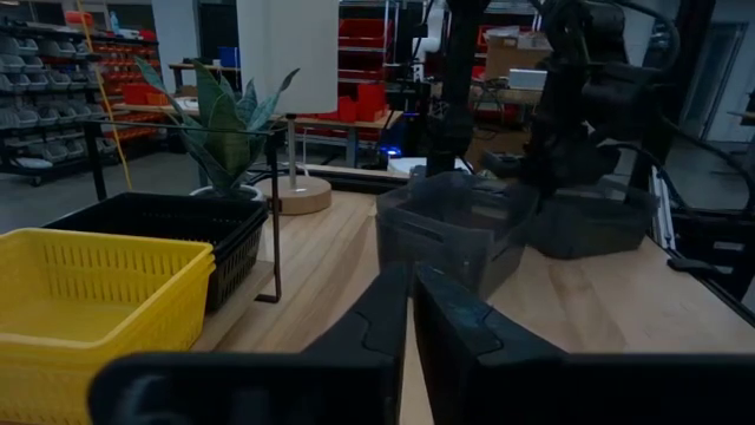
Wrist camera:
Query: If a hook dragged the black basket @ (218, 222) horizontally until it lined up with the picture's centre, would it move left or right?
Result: Right.
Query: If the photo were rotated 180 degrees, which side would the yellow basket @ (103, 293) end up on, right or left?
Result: Right.
